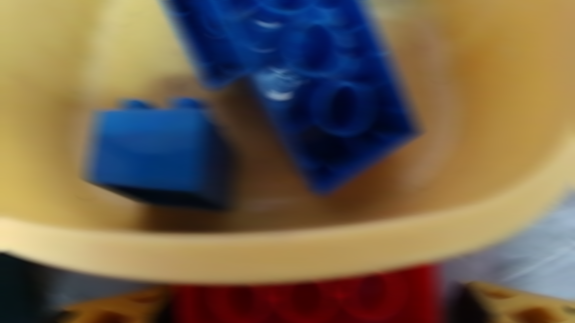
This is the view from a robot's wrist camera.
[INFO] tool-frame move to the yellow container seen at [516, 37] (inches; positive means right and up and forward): (2, 3, 1)
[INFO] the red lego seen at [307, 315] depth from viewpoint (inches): 3
